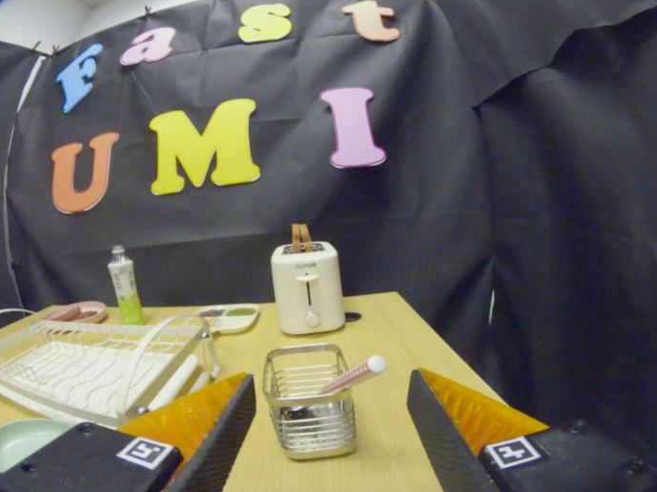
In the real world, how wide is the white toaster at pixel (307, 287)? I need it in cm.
approx. 11.4 centimetres

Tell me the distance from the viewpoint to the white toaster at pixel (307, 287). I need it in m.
approx. 0.522 metres

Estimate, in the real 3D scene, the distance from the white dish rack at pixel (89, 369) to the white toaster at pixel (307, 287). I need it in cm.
approx. 40.6 centimetres

